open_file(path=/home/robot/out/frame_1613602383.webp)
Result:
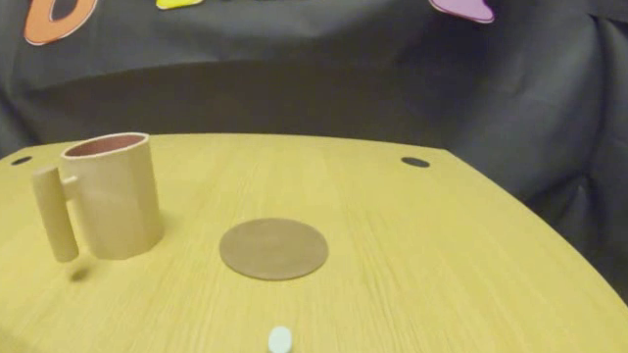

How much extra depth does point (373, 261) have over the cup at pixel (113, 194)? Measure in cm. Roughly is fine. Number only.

5

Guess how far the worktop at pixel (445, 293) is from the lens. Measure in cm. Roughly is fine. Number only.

20

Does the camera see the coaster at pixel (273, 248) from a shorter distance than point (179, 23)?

Yes.

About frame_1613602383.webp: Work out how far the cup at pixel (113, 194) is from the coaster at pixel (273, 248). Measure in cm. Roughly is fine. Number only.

13

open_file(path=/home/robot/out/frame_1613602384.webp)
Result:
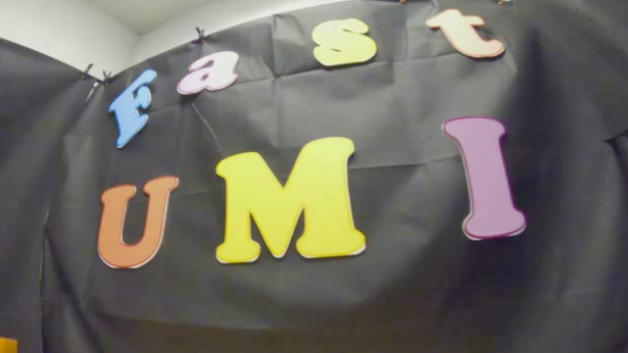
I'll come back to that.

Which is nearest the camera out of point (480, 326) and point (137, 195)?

point (480, 326)

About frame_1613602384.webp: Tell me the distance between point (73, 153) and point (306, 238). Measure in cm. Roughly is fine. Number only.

112

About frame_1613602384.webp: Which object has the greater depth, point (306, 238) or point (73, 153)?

point (73, 153)

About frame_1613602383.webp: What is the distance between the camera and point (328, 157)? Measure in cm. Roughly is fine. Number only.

52

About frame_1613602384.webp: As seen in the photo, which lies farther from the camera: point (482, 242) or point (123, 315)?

point (123, 315)

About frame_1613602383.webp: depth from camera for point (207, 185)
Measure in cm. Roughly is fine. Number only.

37

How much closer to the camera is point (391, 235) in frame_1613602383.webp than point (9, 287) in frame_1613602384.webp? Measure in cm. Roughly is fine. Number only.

39

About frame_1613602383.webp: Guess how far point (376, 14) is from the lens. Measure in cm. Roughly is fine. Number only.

55

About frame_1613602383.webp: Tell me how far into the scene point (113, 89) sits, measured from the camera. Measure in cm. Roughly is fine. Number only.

62

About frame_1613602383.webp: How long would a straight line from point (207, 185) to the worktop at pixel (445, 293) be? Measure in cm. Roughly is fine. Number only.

29

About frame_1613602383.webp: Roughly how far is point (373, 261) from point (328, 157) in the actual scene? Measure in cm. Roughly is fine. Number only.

31

